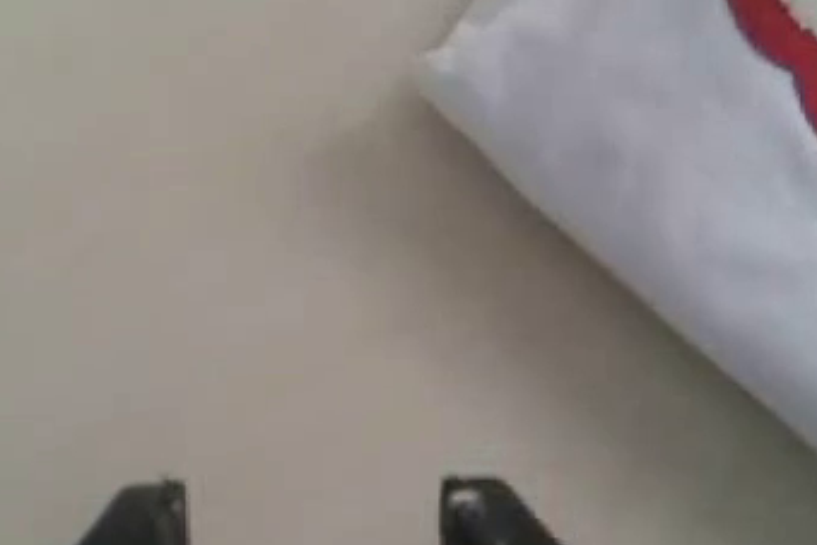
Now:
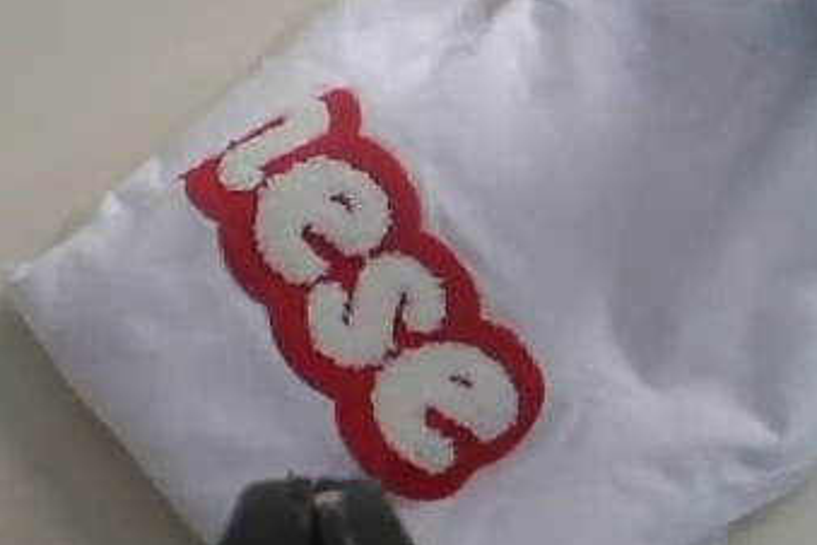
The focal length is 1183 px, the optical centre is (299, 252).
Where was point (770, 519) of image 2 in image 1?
out of view
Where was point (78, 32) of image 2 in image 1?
out of view
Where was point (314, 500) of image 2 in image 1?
on the gripper
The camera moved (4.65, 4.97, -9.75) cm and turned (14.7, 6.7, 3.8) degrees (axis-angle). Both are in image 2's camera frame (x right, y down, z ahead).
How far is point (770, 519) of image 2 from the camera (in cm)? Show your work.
Match in image 1: out of view, so can't triangulate
Depth ≈ 39.8 cm
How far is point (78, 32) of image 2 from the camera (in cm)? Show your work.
Match in image 1: out of view, so can't triangulate
Depth ≈ 46.5 cm
